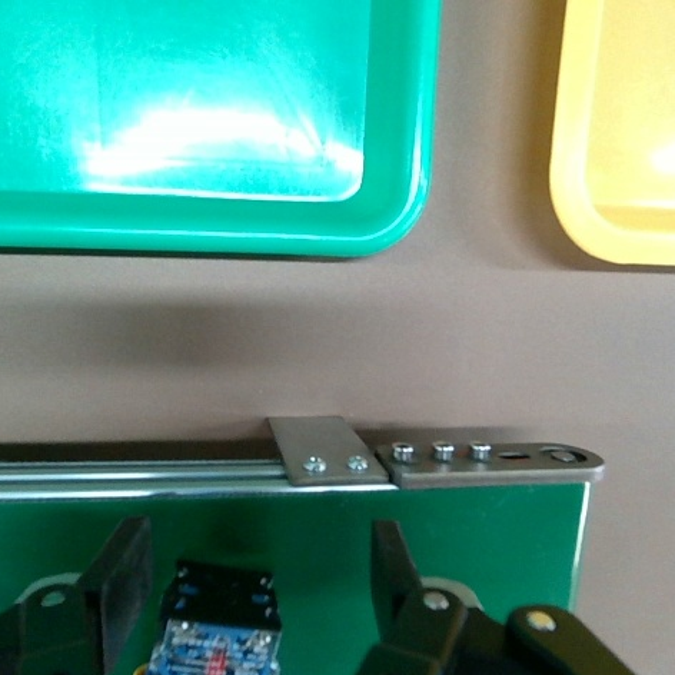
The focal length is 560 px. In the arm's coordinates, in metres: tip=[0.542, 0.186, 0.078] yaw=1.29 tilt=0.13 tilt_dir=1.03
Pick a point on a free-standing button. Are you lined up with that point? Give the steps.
Free-standing button: at (215, 629)
Where the gripper would land: (261, 522)
Offset right in the image ≈ -0.014 m
Offset up in the image ≈ -0.019 m
Image right, in the arm's axes = (cos(yaw), sin(yaw)) = (cos(1.29), sin(1.29)) = (0.277, 0.961)
Image up, in the arm's axes = (-sin(yaw), cos(yaw)) = (-0.961, 0.277)
Move = offset right * image right + offset up * image up = -0.014 * (0.277, 0.961) + (-0.019) * (-0.961, 0.277) = (0.014, -0.019) m
Goal = tip + move = (0.542, 0.186) + (0.014, -0.019) = (0.556, 0.167) m
Distance to move = sqrt(0.014^2 + (-0.019)^2) = 0.024 m
Lined up (within 0.02 m)? 0.024 >= 0.02, so no
